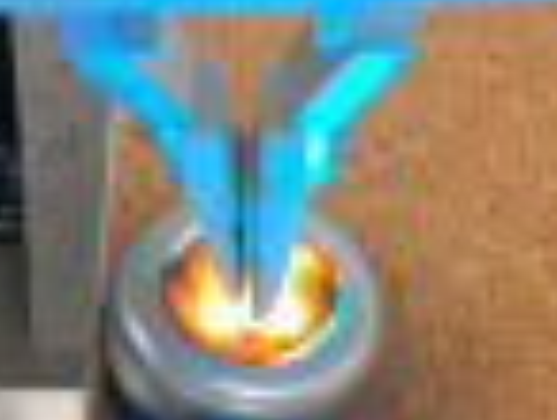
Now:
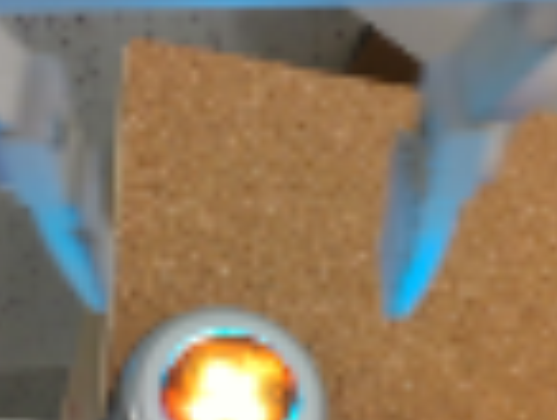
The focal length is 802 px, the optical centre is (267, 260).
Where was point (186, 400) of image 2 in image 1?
[195, 298]
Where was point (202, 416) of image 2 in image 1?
[215, 316]
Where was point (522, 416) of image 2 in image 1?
out of view
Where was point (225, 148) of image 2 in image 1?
[249, 29]
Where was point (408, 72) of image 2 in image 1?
hidden
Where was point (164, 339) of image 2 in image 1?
[166, 224]
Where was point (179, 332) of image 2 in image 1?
[185, 215]
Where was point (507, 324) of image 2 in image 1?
out of view
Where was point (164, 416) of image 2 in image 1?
[164, 315]
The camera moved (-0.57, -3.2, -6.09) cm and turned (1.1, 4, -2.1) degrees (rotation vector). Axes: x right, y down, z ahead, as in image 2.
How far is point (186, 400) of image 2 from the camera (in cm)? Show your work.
Match in image 1: (195, 298)
Lens distortion: small
Without the rotation = (195, 298) rotated by (-1.1, -4, 2.1) degrees = (136, 310)
Disparity in y = 310 - 400 = -90 px
Pixels from centre = 310 - 260 = 50 px
Depth = (focal length × move down - pixels from centre × move ahead) / disparity = (802 × (-3.2) - 50 × (-6.09)) / (-90) = (-2566.4 - (-304.5)) / (-90) = -2261.9 / (-90) = 25.1 cm
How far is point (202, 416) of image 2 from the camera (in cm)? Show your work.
Match in image 1: (215, 316)
Lens distortion: small
Without the rotation = (215, 316) rotated by (-1.1, -4, 2.1) degrees = (156, 329)
Disparity in y = 329 - 416 = -87 px
Pixels from centre = 329 - 260 = 69 px
Depth = (focal length × move down - pixels from centre × move ahead) / disparity = (802 × (-3.2) - 69 × (-6.09)) / (-87) = (-2566.4 - (-420.21)) / (-87) = -2146.19 / (-87) = 24.7 cm
